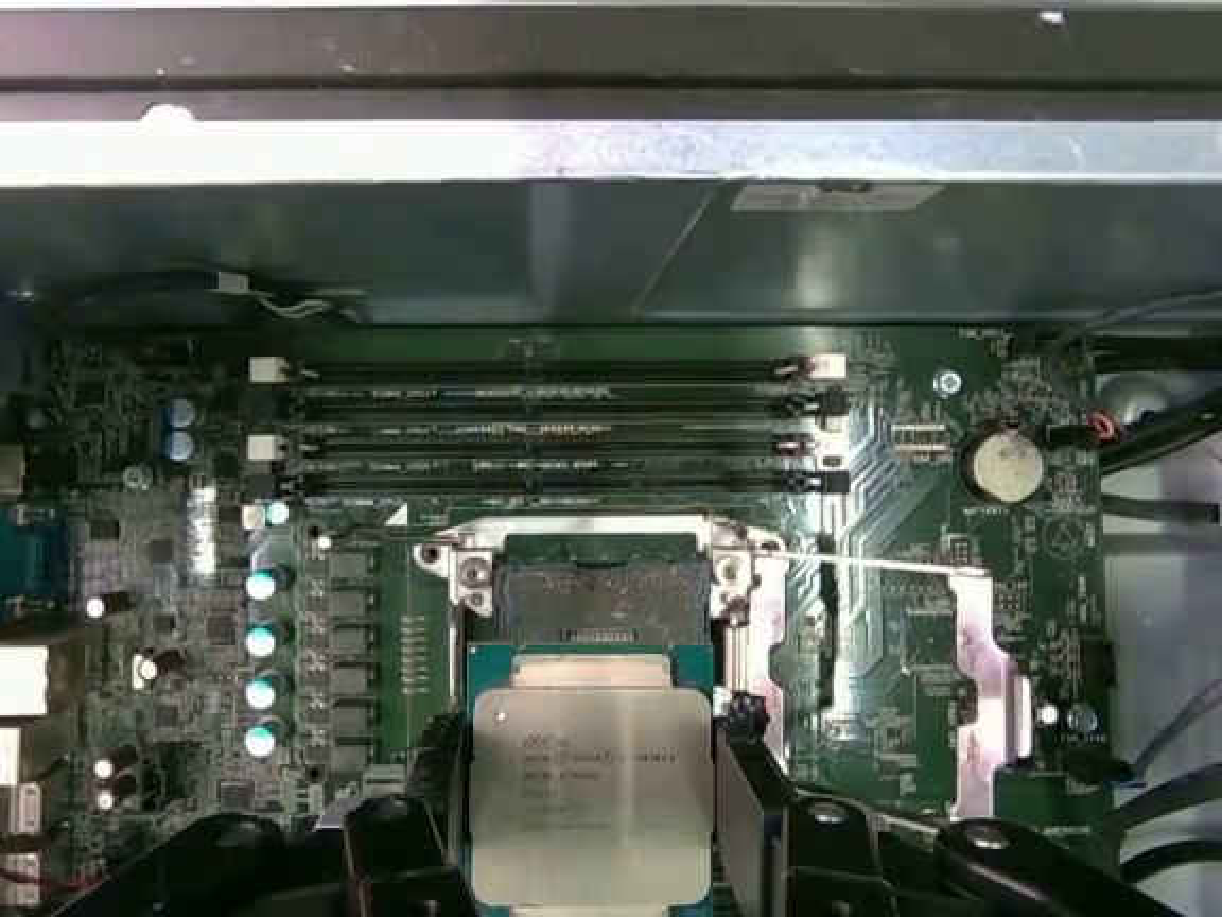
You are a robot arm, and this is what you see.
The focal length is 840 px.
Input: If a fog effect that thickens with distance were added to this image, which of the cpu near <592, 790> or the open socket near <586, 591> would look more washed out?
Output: The open socket
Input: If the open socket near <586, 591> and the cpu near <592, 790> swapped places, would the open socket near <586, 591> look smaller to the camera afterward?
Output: No
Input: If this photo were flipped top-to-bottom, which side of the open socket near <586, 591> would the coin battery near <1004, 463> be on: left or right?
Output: Right
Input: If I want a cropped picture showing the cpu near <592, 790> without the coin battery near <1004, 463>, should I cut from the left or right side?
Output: Right
